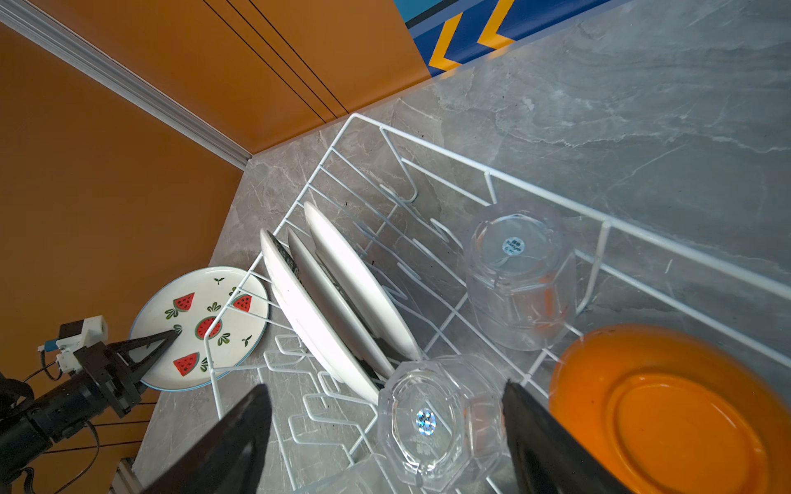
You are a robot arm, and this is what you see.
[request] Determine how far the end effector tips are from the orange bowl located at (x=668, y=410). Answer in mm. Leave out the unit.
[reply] 154
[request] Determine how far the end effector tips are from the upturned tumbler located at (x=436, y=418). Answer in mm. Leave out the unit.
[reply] 97
